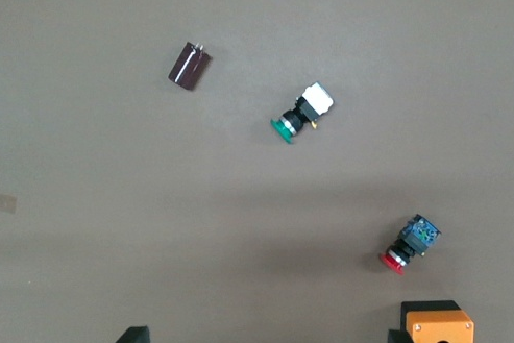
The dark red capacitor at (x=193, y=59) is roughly 3 centimetres across.
